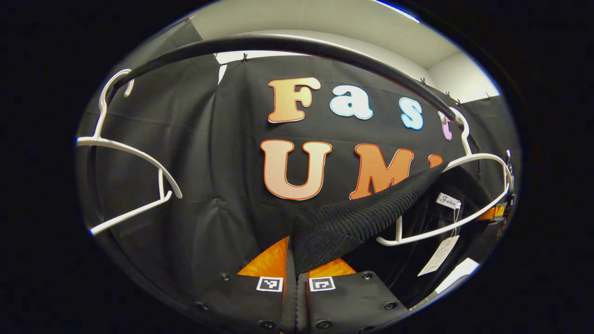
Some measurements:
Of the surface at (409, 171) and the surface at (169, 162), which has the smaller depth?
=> the surface at (169, 162)
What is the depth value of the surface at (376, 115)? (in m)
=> 0.632m
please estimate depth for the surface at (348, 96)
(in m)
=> 0.659m
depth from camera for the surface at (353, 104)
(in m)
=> 0.652m
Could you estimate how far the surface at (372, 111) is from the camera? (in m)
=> 0.636m
